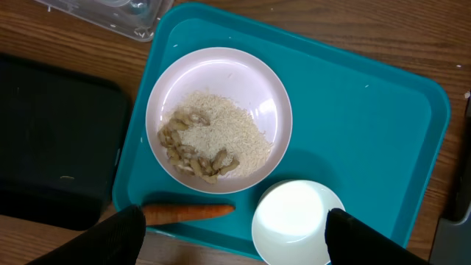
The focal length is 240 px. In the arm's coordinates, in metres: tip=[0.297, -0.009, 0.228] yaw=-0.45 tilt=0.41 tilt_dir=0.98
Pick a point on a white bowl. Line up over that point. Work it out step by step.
White bowl: pixel (219, 71)
Going straight down, the gripper lands at: (225, 151)
Gap right in the image ≈ -0.008 m
Gap up in the image ≈ 0.105 m
Image right, in the arm's axes = (cos(yaw), sin(yaw)) = (cos(-0.45), sin(-0.45)) = (0.900, -0.435)
Image up, in the arm's axes = (-sin(yaw), cos(yaw)) = (0.435, 0.900)
Move = gap right × image right + gap up × image up = -0.008 × (0.900, -0.435) + 0.105 × (0.435, 0.900) = (0.038, 0.098) m
Target = tip + move = (0.297, -0.009) + (0.038, 0.098) = (0.335, 0.089) m
Distance to move = √(0.038² + 0.098²) = 0.105 m
Lined up before moving (within 0.02 m)? 0.105 ≥ 0.02, so no
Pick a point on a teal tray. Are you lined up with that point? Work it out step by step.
Teal tray: pixel (372, 110)
Going straight down, the gripper lands at: (225, 151)
Gap right in the image ≈ 0.206 m
Gap up in the image ≈ 0.057 m
Image right, in the arm's axes = (cos(yaw), sin(yaw)) = (cos(-0.45), sin(-0.45)) = (0.900, -0.435)
Image up, in the arm's axes = (-sin(yaw), cos(yaw)) = (0.435, 0.900)
Move = gap right × image right + gap up × image up = 0.206 × (0.900, -0.435) + 0.057 × (0.435, 0.900) = (0.210, -0.038) m
Target = tip + move = (0.297, -0.009) + (0.210, -0.038) = (0.507, -0.047) m
Distance to move = √(0.210² + (-0.038)²) = 0.213 m
Lined up (within 0.02 m)? 0.213 ≥ 0.02, so no
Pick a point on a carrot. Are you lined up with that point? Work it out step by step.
Carrot: pixel (163, 213)
Going straight down, the gripper lands at: (225, 151)
Gap right in the image ≈ -0.078 m
Gap up in the image ≈ -0.078 m
Image right, in the arm's axes = (cos(yaw), sin(yaw)) = (cos(-0.45), sin(-0.45)) = (0.900, -0.435)
Image up, in the arm's axes = (-sin(yaw), cos(yaw)) = (0.435, 0.900)
Move = gap right × image right + gap up × image up = -0.078 × (0.900, -0.435) + (-0.078) × (0.435, 0.900) = (-0.104, -0.036) m
Target = tip + move = (0.297, -0.009) + (-0.104, -0.036) = (0.193, -0.045) m
Distance to move = √((-0.104)² + (-0.036)²) = 0.110 m
Lined up (within 0.02 m)? 0.110 ≥ 0.02, so no
